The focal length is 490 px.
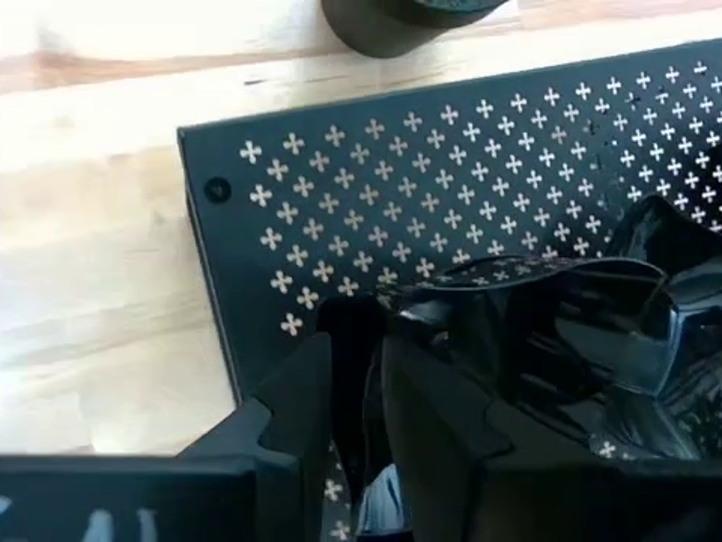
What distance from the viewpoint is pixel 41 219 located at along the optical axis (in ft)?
0.882

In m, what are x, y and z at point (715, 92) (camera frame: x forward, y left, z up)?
(0.239, -0.164, 0.083)

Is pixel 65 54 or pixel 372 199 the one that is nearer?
pixel 372 199

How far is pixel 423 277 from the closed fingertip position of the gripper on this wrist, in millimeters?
90

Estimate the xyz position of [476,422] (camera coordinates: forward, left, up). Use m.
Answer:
(0.069, -0.016, -0.021)

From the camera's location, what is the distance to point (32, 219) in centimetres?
26.7

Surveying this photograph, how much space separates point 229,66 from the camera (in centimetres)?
30.5

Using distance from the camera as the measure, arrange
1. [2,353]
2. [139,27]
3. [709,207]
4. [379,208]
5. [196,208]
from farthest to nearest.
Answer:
[139,27] → [2,353] → [709,207] → [379,208] → [196,208]

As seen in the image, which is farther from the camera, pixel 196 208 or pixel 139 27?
pixel 139 27

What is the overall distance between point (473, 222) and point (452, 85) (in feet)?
0.181

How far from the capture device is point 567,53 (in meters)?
0.381

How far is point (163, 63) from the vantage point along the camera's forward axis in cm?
29.2

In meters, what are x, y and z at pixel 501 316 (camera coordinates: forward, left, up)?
(0.142, -0.040, -0.013)

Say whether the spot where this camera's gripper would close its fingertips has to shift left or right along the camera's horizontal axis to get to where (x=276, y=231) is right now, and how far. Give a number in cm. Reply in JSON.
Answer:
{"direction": "left", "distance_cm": 3.2}

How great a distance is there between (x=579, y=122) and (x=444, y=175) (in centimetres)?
6.9

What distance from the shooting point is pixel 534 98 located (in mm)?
210

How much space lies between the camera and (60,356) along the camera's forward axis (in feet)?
0.889

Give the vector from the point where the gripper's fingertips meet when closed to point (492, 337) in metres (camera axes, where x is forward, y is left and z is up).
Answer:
(0.032, -0.036, 0.001)

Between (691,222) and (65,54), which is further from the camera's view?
(65,54)

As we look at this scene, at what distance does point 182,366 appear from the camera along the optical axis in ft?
0.960

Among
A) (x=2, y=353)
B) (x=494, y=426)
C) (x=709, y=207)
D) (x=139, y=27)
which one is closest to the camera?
(x=494, y=426)

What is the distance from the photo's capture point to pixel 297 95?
0.318 m

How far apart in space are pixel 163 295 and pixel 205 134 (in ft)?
0.499

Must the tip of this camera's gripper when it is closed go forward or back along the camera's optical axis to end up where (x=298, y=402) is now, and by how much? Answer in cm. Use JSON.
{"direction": "back", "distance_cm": 3.9}

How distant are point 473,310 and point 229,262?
0.086 meters

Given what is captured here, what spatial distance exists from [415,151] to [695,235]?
0.366ft

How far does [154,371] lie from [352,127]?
0.647 feet
